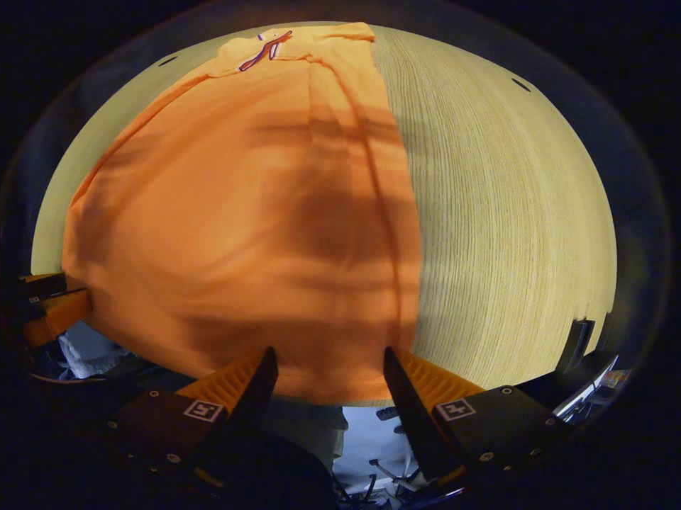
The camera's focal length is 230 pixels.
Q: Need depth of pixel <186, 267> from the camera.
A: 124 millimeters.
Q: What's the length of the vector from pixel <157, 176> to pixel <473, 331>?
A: 272 millimeters.
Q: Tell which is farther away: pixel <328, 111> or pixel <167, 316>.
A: Pixel <328, 111>.
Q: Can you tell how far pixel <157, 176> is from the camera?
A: 127 millimeters.
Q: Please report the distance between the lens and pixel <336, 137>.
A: 140 millimeters.
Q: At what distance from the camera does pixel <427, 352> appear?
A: 126 millimeters.
